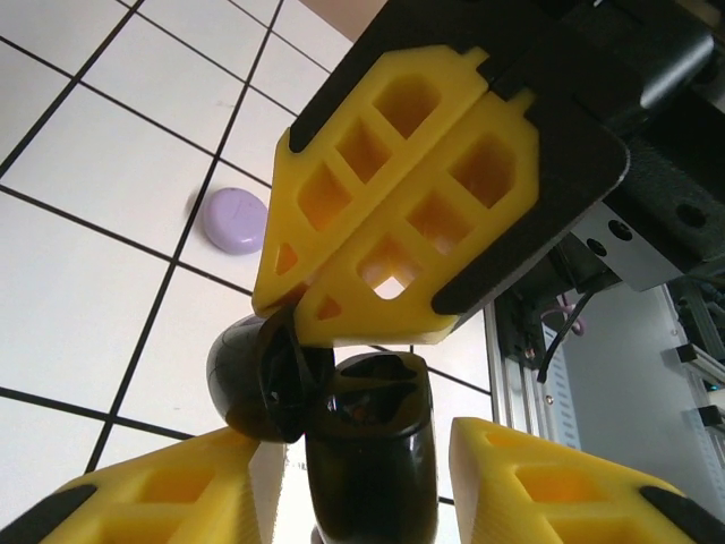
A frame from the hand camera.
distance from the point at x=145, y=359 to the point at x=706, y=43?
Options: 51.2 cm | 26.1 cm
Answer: 26.1 cm
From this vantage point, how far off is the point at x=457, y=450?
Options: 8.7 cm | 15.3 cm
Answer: 8.7 cm
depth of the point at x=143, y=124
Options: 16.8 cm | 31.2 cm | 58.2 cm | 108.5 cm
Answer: 31.2 cm
